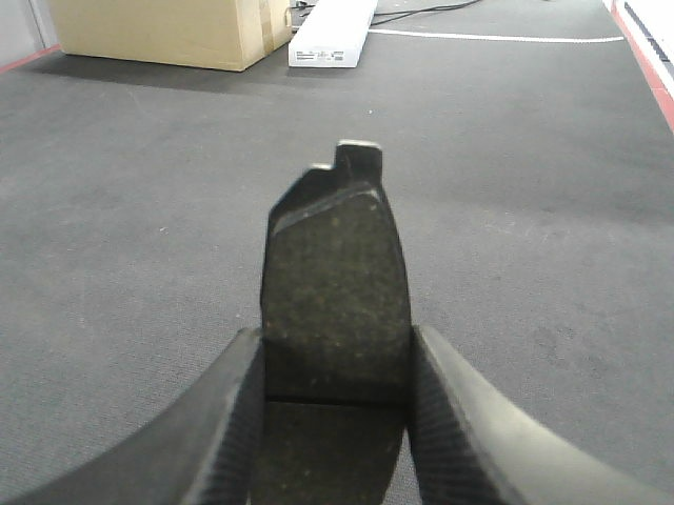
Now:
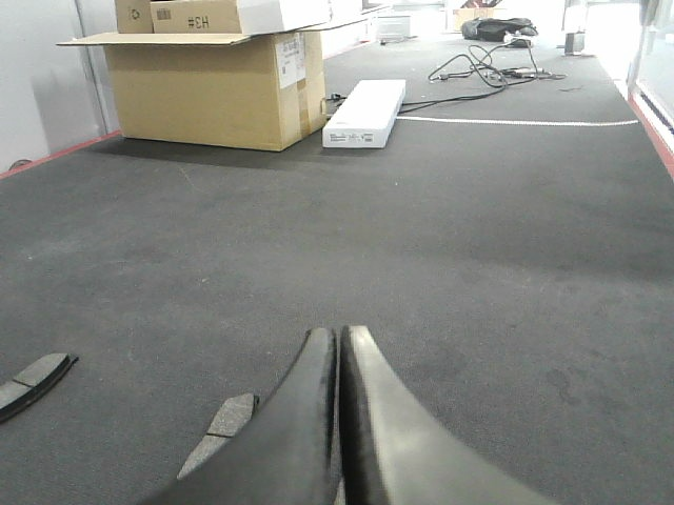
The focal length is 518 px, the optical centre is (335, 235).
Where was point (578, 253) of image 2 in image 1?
[564, 192]
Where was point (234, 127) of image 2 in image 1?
[188, 43]
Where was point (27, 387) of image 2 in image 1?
out of view
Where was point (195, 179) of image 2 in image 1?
[147, 105]
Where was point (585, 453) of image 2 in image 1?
[574, 423]
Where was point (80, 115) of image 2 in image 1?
[11, 28]
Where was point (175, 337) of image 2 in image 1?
[132, 298]
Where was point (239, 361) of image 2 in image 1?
[205, 326]
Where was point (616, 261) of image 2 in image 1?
[603, 201]
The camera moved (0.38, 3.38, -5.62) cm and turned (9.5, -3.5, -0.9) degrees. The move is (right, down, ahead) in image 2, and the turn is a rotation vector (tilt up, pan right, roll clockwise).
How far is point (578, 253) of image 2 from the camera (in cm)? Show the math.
Match in image 1: (564, 192)
Lens distortion: small
Without the rotation = (564, 192) rotated by (-9.5, 3.5, 0.9) degrees = (603, 282)
Parallax in y = 282 - 253 = 29 px
Pixels from centre = 282 - 235 = 47 px
Depth = (focal length * move down - pixels from centre * move ahead) / parallax = (518 * 3.38 - 47 * (-5.62)) / 29 = (1750.84 - (-264.14)) / 29 = 2014.98 / 29 = 69.5 cm
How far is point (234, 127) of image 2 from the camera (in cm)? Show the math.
Match in image 1: (188, 43)
Lens distortion: small
Without the rotation = (188, 43) rotated by (-9.5, 3.5, 0.9) degrees = (230, 136)
Parallax in y = 136 - 127 = 9 px, too small to triangulate
Depth by eye ~ 117.2 cm
